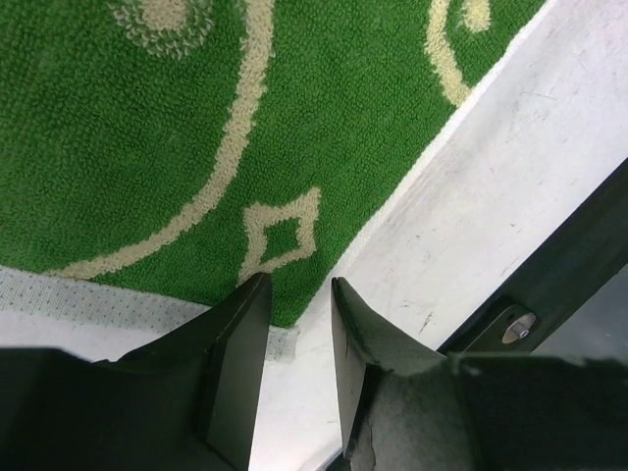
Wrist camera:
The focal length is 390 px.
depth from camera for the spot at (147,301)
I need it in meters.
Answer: Approximately 0.133 meters.
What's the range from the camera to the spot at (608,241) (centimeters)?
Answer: That's 27.1 centimeters.
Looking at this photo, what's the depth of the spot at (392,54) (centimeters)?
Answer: Depth: 11.7 centimeters.
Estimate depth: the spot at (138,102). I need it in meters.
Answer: About 0.096 meters from the camera.
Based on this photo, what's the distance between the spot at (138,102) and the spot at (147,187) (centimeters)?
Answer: Roughly 2.4 centimeters in a straight line.
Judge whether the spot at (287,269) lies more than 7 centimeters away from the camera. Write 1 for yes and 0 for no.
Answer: 1
